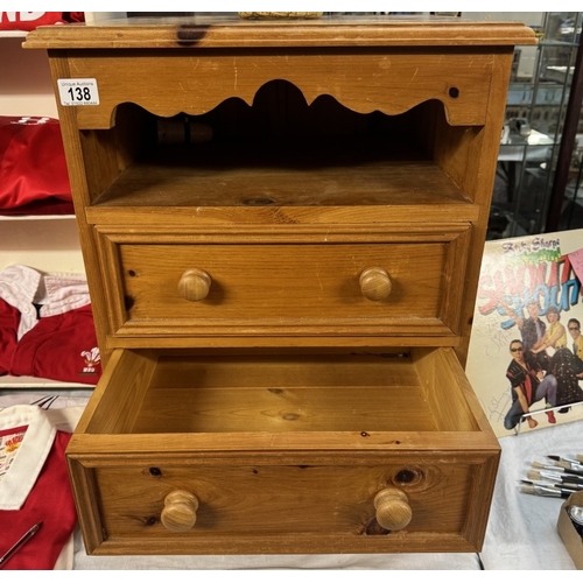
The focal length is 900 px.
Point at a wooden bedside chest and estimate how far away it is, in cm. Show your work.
Pixel: (281, 279)
Edges: (281, 22), (286, 549)
Apparent size = √((286 - 281)² + (549 - 22)²) = 527 px
Actual size ≈ 54.4 cm
Distance from the camera = focal length · actual size / apparent size = 900 · 54.4 / 527 = 92.9 cm
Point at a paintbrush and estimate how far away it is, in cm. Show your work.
Pixel: (546, 491)
Edges: (520, 489), (571, 493)
Apparent size = √((571 - 520)² + (493 - 489)²) = 51 px
Actual size ≈ 6.2 cm
Distance from the camera = focal length · actual size / apparent size = 900 · 6.2 / 51 = 109.4 cm
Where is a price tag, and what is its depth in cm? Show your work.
Pixel: (78, 91)
Edges: (58, 90), (98, 93)
Apparent size = √((98 - 58)² + (93 - 90)²) = 40 px
Actual size ≈ 3.9 cm
Distance from the camera = focal length · actual size / apparent size = 900 · 3.9 / 40 = 87.8 cm
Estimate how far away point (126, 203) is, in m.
0.93
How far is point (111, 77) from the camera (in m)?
0.87
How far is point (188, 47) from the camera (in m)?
0.85
